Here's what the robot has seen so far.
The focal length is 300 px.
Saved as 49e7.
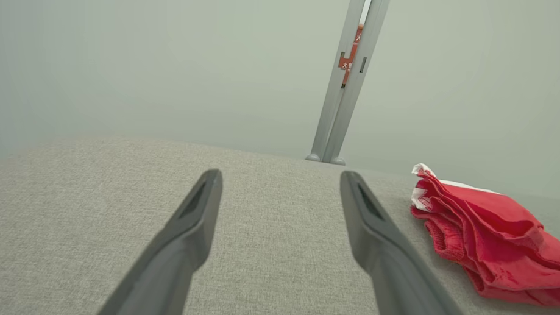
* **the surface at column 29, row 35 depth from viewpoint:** 631 millimeters
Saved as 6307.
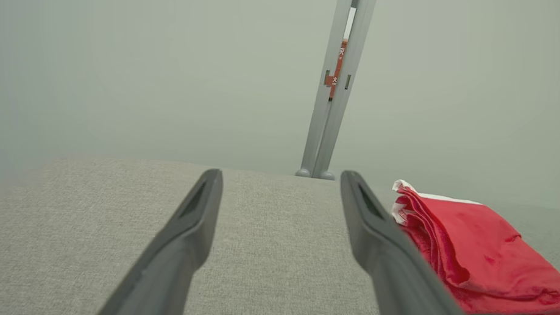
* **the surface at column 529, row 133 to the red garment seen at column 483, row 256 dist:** 736 millimeters
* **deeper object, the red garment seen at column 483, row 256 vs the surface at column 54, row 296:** the red garment seen at column 483, row 256
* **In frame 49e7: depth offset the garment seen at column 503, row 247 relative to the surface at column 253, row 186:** -91 millimeters
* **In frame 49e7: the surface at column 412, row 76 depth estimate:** 707 millimeters
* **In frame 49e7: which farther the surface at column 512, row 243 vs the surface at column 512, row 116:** the surface at column 512, row 116
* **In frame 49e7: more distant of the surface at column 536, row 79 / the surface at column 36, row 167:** the surface at column 536, row 79
